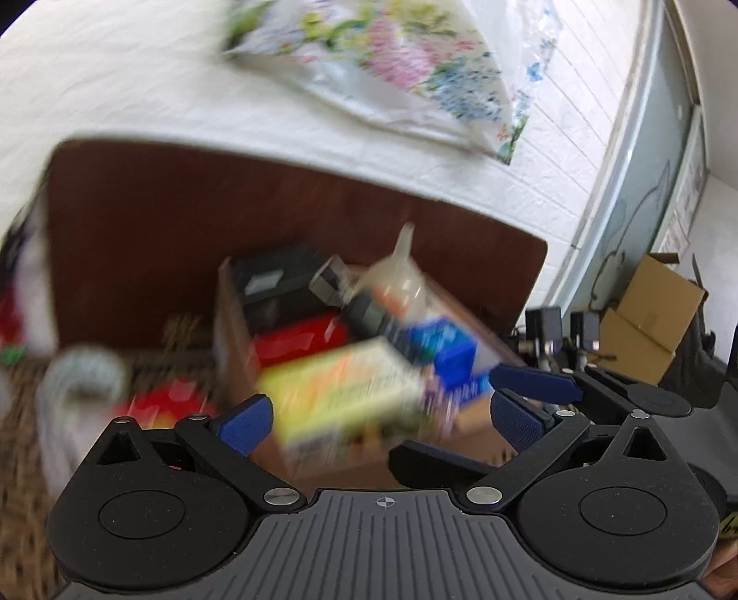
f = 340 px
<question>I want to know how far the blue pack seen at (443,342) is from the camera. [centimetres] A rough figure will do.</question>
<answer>~35 centimetres</answer>
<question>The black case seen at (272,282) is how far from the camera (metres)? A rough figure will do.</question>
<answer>~0.30 metres</answer>
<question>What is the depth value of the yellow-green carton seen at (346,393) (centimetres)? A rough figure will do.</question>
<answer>~24 centimetres</answer>
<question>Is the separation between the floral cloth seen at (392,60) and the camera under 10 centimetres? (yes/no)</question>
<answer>No</answer>
